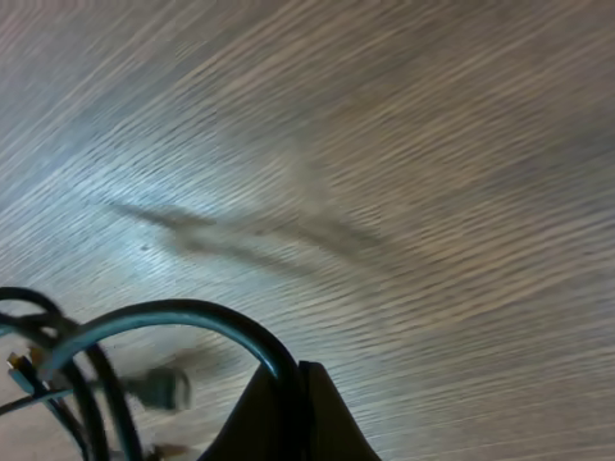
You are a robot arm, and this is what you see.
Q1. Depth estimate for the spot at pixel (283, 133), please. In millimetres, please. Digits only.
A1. 171

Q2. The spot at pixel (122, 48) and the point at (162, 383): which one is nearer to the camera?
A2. spot at pixel (122, 48)

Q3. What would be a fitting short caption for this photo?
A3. Dark cables over a wood-grain surface

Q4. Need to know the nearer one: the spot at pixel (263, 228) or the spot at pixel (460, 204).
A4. spot at pixel (460, 204)

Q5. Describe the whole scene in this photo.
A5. A brownish-grey surface with wood-like grain running diagonally fills most of the view, with a pale sheen and soft shadows on it. Dark cables loop in from the lower left, and a thick dark curve arches up beside a black shape at the bottom edge.

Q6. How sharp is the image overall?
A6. It is fairly soft and blurry, with little fine detail.

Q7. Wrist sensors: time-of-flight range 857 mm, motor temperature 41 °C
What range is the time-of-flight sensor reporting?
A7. The time-of-flight sensor reports 857 mm.

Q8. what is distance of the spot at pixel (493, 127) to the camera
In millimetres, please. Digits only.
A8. 150

